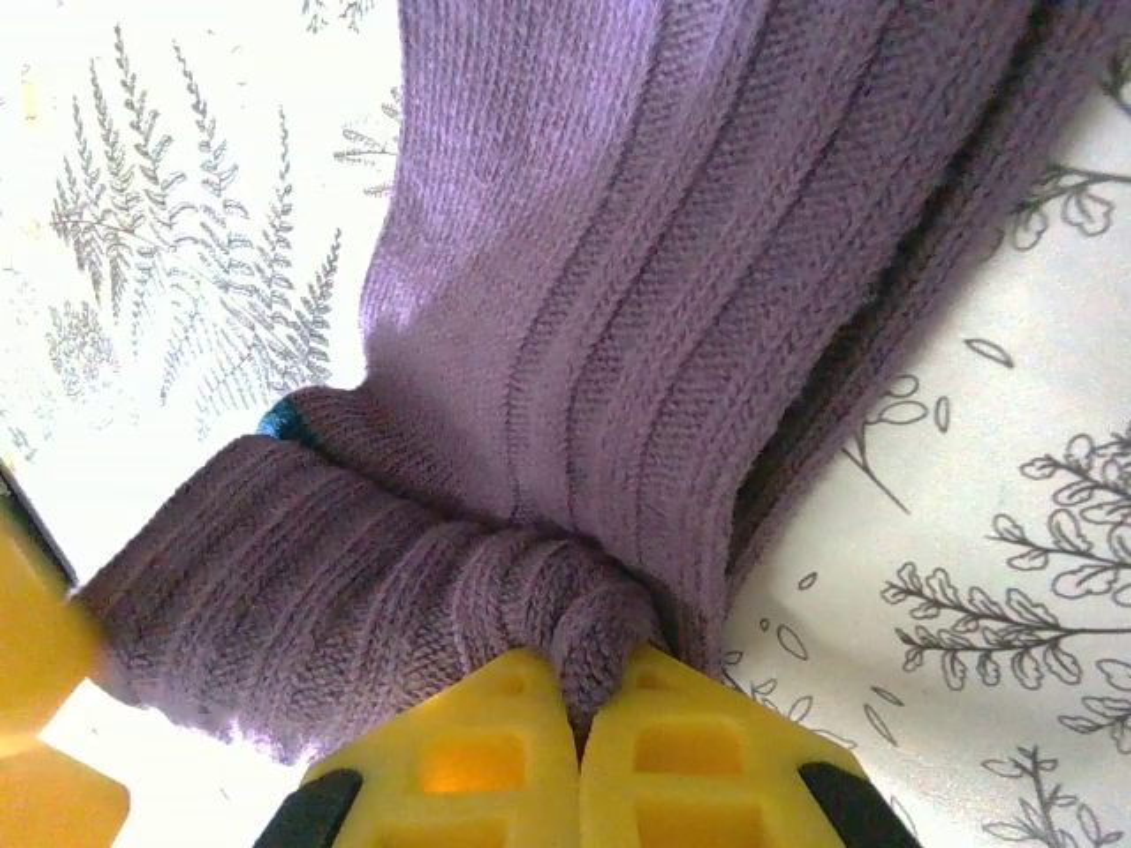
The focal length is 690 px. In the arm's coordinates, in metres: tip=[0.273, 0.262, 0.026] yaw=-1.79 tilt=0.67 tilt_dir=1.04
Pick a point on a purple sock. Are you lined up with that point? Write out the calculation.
Purple sock: pixel (584, 301)
Where the gripper would land if it went straight down: (648, 628)
Error right in the picture ≈ -0.003 m
Error up in the picture ≈ 0.051 m
Picture right, in the arm's axes = (cos(yaw), sin(yaw)) = (cos(-1.79), sin(-1.79)) = (-0.217, -0.976)
Picture up, in the arm's axes = (-sin(yaw), cos(yaw)) = (0.976, -0.217)
Move = error right × picture right + error up × picture up = -0.003 × (-0.217, -0.976) + 0.051 × (0.976, -0.217) = (0.050, -0.008) m
New position = tip + move = (0.273, 0.262) + (0.050, -0.008) = (0.323, 0.254) m
Length of the move = √(0.050² + (-0.008)²) = 0.051 m
Lined up (within 0.02 m)? 0.051 ≥ 0.02, so no
